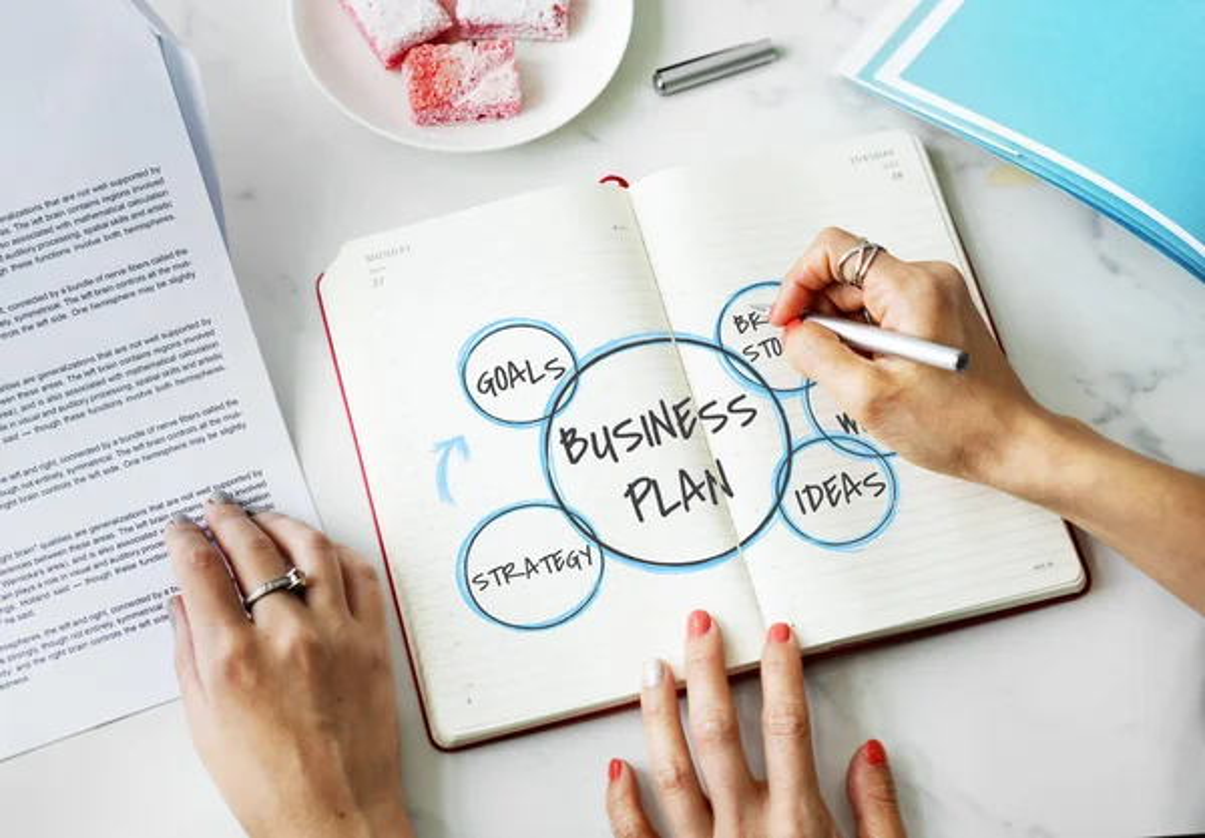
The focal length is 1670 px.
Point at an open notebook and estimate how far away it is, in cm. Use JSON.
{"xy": [645, 441], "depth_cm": 70.3}
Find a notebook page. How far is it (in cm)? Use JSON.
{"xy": [531, 459], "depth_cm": 70.5}
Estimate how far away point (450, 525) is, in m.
0.70
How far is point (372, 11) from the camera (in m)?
0.73
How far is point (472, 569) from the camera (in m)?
0.70
